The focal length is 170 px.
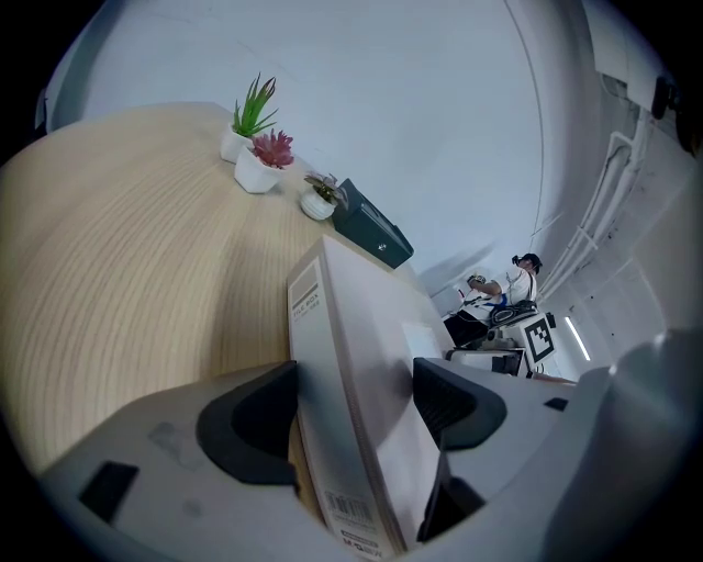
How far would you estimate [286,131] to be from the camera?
46.8 cm

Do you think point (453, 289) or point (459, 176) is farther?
point (453, 289)

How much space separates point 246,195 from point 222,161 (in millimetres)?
85

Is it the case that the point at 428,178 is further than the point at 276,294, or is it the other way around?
the point at 428,178

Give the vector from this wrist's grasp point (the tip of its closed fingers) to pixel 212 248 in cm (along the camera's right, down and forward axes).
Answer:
(-12.6, -7.9, 0.2)

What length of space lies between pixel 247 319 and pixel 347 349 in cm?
8.2

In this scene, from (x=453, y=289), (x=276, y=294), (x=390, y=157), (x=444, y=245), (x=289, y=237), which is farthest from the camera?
(x=453, y=289)

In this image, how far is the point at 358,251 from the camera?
1.180 feet

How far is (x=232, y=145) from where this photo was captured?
6.50 inches

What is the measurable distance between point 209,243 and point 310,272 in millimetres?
97

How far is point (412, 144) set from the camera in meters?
0.601

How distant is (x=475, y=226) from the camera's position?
3.652 ft

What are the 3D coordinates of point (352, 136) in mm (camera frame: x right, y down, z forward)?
(-13, -574, 543)

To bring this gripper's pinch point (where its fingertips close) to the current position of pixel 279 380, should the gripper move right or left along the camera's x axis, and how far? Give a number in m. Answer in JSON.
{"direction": "left", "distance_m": 0.042}

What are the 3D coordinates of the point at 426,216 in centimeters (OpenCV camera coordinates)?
(44.1, -39.0, 94.3)

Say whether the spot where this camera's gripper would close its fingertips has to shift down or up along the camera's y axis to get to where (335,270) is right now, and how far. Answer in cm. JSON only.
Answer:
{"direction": "up", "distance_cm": 5.9}

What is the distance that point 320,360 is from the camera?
78 millimetres

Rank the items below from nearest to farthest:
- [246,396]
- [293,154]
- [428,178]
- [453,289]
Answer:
1. [246,396]
2. [293,154]
3. [428,178]
4. [453,289]

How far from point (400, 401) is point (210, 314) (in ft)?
0.417

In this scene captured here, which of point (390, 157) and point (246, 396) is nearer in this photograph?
point (246, 396)

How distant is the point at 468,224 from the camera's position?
1076 mm

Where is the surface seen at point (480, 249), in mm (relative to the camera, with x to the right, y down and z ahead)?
(1216, -293, 1377)

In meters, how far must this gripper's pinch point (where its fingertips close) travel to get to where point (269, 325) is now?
0.077

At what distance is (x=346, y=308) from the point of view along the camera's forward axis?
8.6 cm

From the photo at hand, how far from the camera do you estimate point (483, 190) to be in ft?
2.820

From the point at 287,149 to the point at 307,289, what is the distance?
198mm
